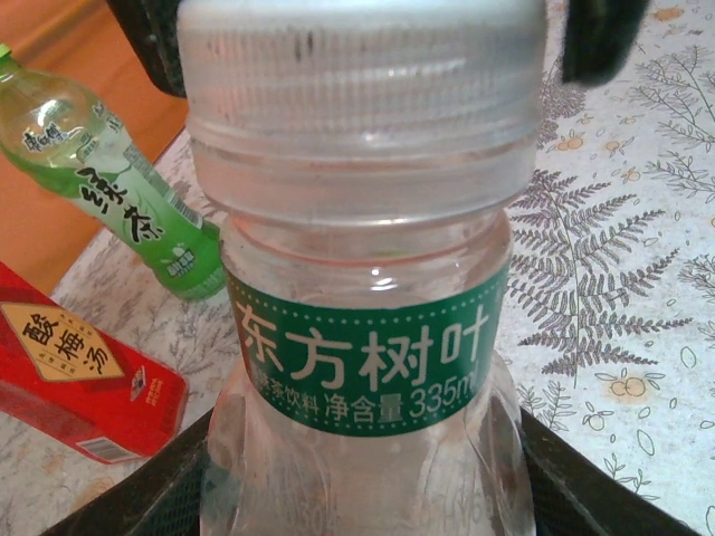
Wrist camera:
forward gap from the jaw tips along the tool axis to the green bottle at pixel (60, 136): 19cm.
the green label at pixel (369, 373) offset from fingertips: 0cm to the right / 3cm up / 2cm back.
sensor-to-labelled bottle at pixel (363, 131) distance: 6cm.
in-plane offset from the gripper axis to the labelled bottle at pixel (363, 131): 0cm to the left / 6cm up.
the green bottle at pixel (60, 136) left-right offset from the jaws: 18cm to the left.
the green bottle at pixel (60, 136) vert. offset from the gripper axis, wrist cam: 3cm up.
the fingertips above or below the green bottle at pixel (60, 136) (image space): Below.
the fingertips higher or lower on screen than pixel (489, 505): Higher.
